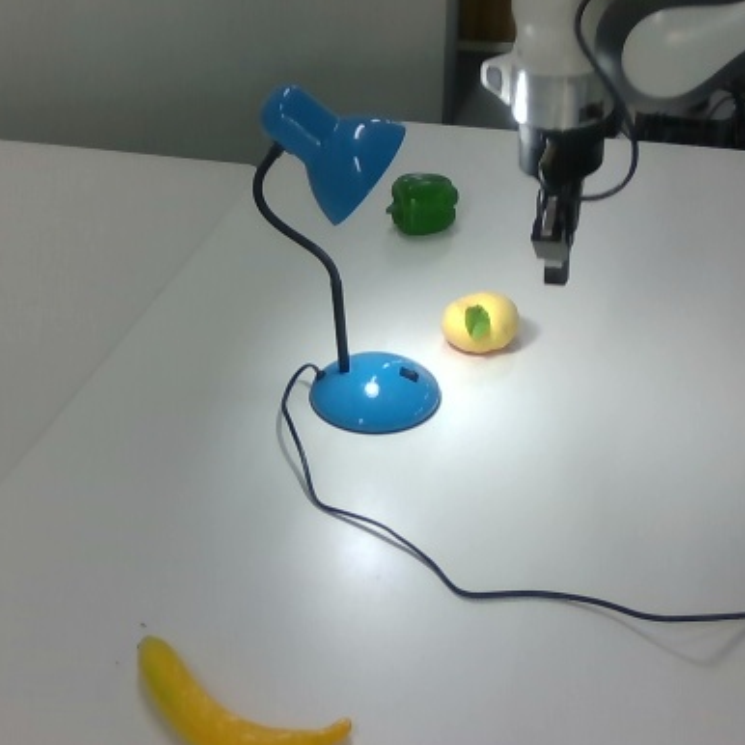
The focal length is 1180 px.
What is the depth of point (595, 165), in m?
1.034
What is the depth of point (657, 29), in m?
0.836
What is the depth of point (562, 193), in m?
1.042
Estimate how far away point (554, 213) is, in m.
1.049
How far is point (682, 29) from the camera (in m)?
0.831
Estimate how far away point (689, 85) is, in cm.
85.5
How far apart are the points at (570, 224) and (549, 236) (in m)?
0.046
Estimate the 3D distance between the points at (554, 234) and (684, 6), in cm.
25.3
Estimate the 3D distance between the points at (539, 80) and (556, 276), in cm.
21.4
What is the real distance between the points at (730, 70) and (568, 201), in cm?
23.1
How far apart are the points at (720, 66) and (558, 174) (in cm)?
20.2
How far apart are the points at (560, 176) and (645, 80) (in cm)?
17.6
